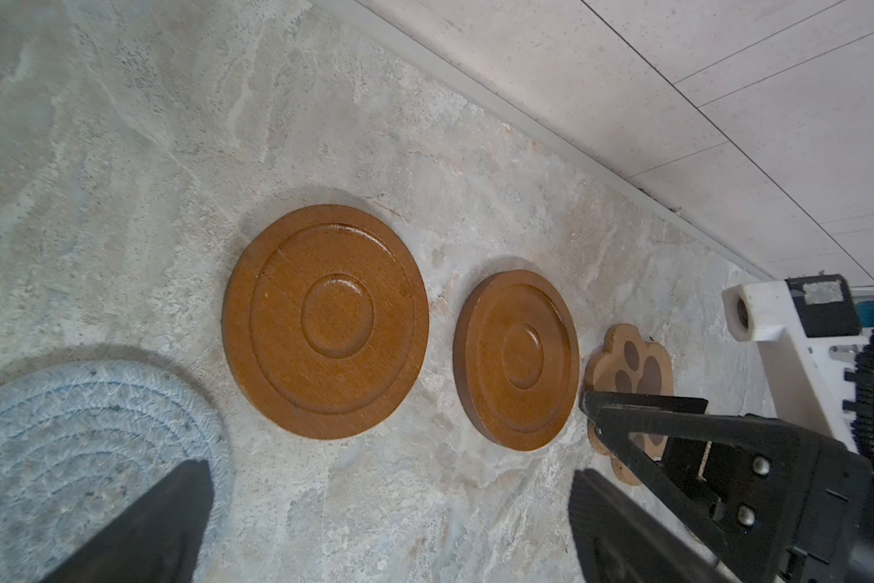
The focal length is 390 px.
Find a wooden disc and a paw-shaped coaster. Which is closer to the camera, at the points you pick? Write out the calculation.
Wooden disc: pixel (327, 310), depth ≈ 20.1 cm
Paw-shaped coaster: pixel (633, 368), depth ≈ 33.0 cm
Depths: 20.1 < 33.0
Answer: wooden disc
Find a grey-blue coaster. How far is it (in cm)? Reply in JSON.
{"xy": [63, 445], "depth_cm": 14.8}
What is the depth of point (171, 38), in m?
0.186
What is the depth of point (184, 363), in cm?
17.3
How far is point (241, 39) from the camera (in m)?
0.203
